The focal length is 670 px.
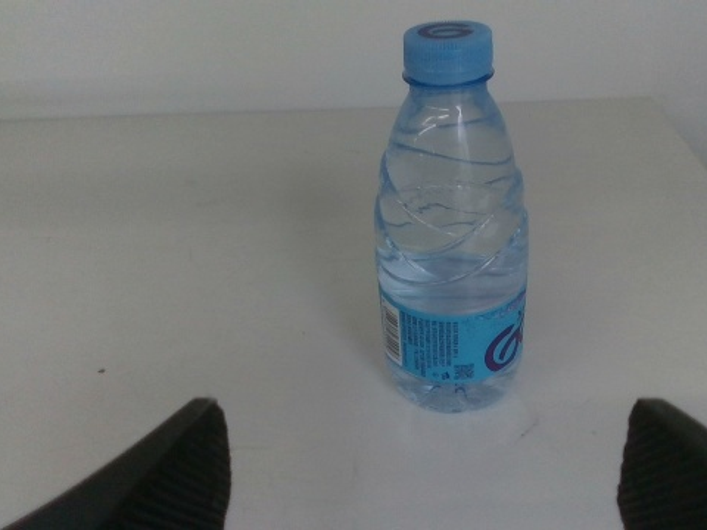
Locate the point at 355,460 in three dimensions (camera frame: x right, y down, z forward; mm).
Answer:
(1, 83, 286)

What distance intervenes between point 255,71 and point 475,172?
40.8 centimetres

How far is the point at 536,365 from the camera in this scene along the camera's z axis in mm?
322

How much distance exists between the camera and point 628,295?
0.361 m

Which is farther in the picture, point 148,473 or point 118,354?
point 118,354

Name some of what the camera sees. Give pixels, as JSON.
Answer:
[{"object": "upright water bottle", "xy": [454, 221]}]

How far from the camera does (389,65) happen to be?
589 mm

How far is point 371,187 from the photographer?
1.591 ft

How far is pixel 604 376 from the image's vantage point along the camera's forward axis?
31.3 cm

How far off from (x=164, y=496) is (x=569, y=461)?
0.221 metres

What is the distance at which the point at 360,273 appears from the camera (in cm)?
39.9

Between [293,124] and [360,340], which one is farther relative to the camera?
[293,124]

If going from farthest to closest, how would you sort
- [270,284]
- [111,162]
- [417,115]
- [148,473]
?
[111,162] → [270,284] → [417,115] → [148,473]

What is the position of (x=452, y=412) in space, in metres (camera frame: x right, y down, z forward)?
(0.045, 0.068, 0.302)

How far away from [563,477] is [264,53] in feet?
1.482

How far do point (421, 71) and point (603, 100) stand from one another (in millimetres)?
417

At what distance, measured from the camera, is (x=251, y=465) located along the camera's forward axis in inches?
11.36

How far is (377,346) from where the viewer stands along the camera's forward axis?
1.130ft
